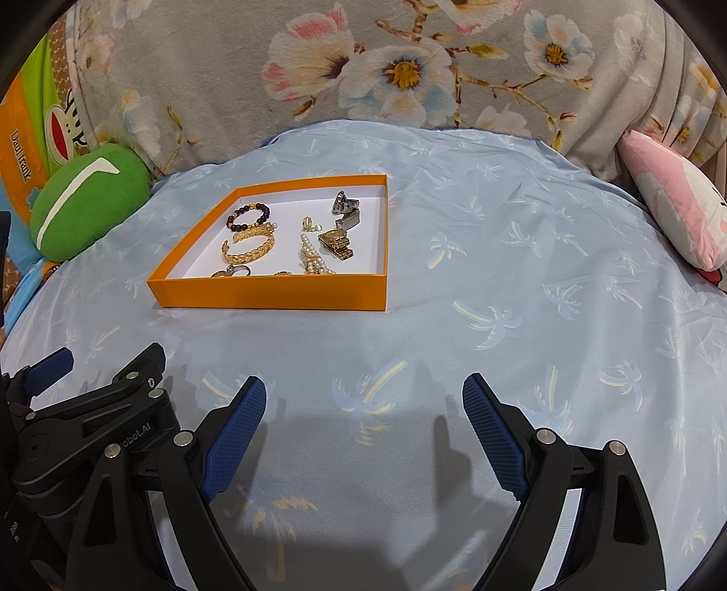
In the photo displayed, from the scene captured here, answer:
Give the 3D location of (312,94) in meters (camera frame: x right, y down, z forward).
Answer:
(-0.099, -0.395, 0.412)

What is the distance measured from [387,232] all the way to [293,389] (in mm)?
140

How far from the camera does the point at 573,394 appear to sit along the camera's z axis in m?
0.132

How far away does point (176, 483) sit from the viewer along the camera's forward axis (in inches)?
1.86

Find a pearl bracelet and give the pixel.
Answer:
[313,259]

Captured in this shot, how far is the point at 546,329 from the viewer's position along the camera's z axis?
17.2 centimetres

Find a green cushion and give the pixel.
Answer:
[86,204]

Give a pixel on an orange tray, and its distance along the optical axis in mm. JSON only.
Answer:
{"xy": [272, 296], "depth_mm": 191}

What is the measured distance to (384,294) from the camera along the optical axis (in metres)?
0.184

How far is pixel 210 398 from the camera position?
148 millimetres

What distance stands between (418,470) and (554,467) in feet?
0.255

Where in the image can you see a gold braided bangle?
(247, 248)

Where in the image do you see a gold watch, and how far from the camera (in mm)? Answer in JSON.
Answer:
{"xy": [336, 243], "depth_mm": 242}

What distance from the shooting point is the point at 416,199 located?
1.064ft

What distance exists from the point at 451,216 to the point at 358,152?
214mm

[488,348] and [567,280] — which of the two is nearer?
[488,348]

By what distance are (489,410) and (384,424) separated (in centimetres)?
6.6

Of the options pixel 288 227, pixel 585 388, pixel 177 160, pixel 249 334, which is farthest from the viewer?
pixel 177 160

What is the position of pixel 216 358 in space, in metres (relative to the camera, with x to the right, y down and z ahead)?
(-0.102, 0.035, 0.171)

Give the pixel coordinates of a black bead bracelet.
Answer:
(247, 217)

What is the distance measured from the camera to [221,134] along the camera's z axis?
45.7 centimetres

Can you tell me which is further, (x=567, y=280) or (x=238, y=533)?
(x=567, y=280)

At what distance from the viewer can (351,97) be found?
1.384 ft
